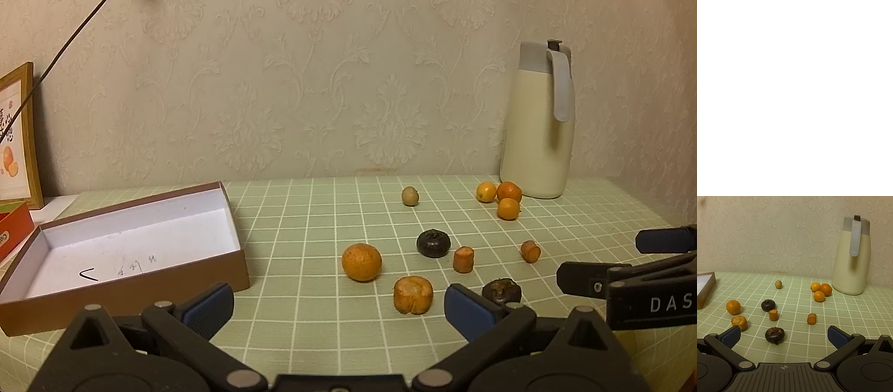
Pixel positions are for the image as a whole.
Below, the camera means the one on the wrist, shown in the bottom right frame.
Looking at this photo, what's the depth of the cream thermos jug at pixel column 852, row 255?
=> 345 millimetres
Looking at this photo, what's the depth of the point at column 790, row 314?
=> 347 millimetres
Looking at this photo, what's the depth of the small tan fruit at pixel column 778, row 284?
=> 453 millimetres
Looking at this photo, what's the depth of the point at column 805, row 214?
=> 458 millimetres
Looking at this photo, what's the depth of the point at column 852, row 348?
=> 74 millimetres
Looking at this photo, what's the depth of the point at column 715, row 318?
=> 302 millimetres
